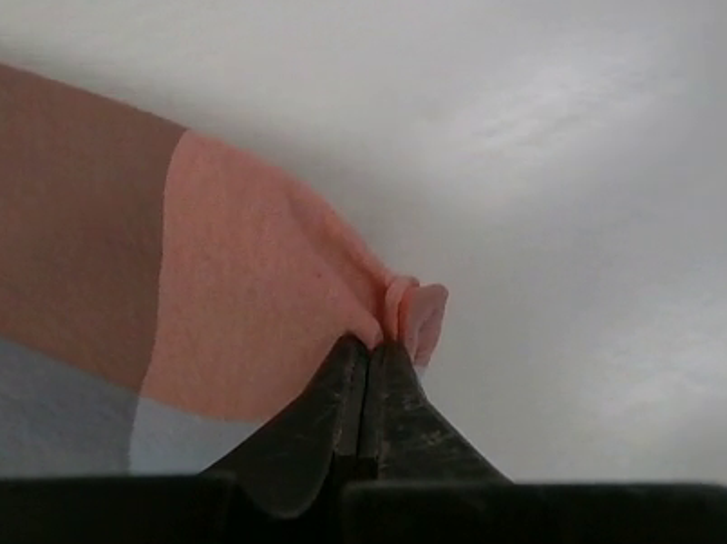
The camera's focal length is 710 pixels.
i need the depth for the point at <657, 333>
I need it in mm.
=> 167
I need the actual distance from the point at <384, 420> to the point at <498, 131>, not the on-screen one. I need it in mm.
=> 91
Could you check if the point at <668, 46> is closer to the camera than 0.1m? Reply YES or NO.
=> NO
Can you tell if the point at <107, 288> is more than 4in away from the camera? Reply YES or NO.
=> YES
